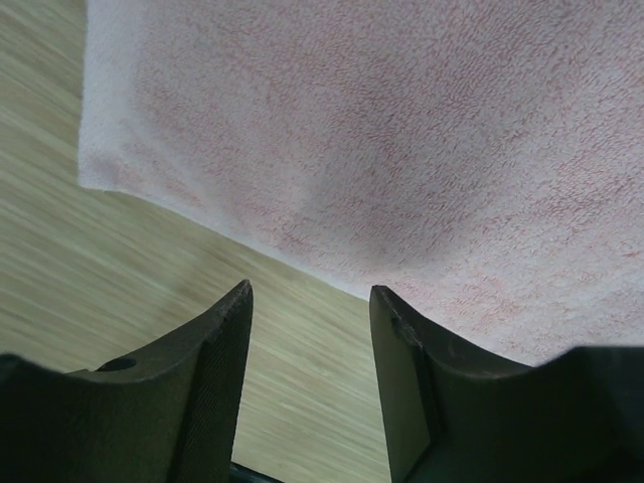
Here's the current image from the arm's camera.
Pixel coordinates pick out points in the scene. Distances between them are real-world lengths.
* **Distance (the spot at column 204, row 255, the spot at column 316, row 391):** 11.9 centimeters
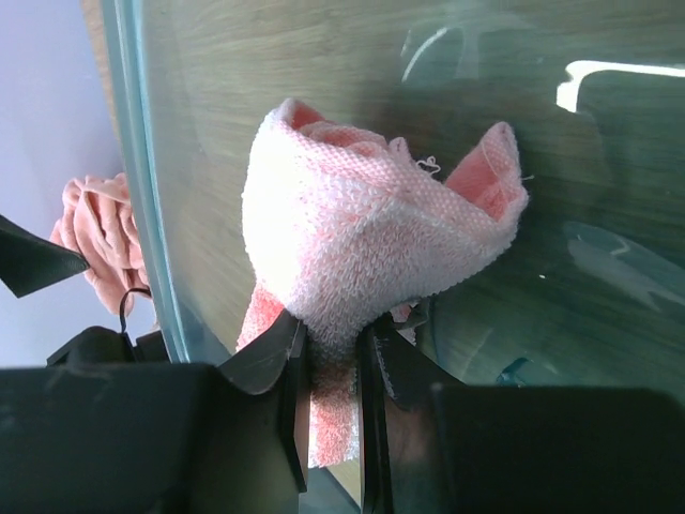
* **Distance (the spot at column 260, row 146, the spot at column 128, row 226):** 51.4 centimeters
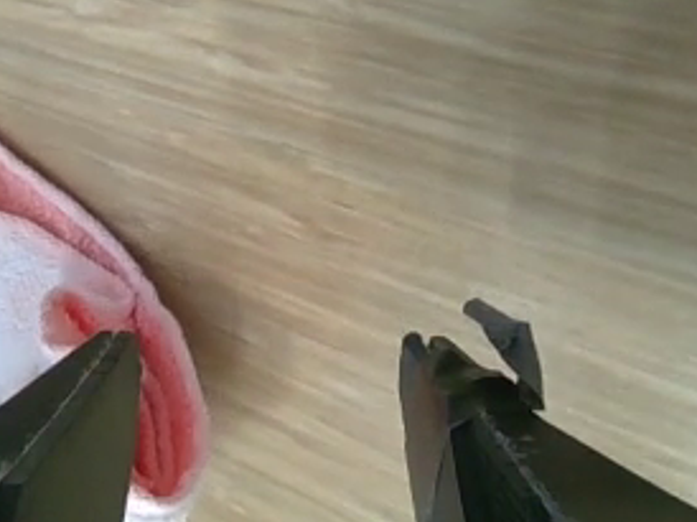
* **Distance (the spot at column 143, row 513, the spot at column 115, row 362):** 12.4 centimeters
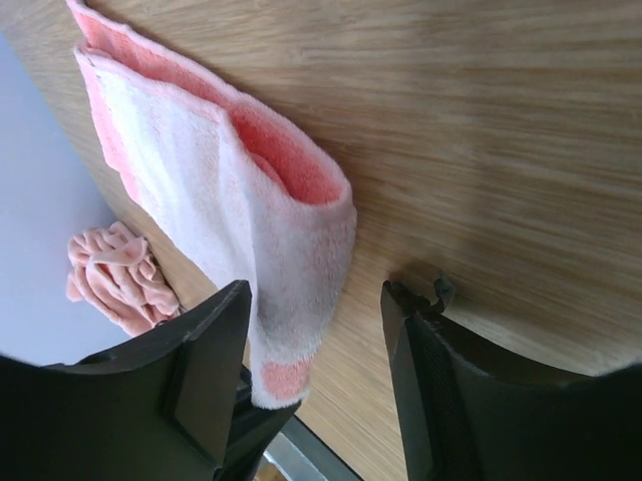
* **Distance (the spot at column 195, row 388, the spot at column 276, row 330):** 6.6 centimeters
